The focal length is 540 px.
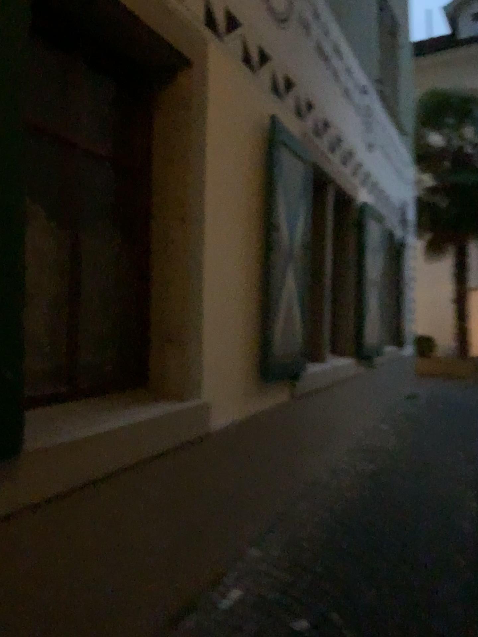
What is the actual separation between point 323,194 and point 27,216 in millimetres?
3004

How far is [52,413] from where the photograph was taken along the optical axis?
6.18ft

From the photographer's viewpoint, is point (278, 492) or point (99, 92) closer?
point (99, 92)

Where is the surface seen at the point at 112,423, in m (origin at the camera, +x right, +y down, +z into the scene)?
(-0.44, 0.39, 1.90)

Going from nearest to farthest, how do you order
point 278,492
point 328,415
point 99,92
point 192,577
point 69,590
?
point 69,590
point 192,577
point 99,92
point 278,492
point 328,415

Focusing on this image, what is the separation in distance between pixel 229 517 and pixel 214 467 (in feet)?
1.06

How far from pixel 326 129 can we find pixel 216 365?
8.05ft

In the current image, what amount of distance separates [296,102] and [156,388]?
7.29 feet

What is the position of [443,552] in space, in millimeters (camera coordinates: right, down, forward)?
(1121, 1317, 2939)

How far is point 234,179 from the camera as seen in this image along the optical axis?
2.80m

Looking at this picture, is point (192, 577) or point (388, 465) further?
point (388, 465)

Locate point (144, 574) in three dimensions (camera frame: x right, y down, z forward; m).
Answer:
(-0.36, 1.01, 2.06)

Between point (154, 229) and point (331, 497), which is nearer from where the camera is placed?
point (154, 229)

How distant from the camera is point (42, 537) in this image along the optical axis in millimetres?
1595

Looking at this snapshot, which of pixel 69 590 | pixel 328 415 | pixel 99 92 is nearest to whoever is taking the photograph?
pixel 69 590

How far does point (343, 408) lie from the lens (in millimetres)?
4762

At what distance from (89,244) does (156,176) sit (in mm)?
479

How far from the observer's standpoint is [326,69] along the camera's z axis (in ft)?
14.3

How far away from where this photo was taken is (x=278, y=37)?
3328 mm

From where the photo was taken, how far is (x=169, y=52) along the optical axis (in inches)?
90.7

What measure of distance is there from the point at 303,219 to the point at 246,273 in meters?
0.86

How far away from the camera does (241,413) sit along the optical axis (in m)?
2.92

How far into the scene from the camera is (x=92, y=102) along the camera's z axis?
270 centimetres
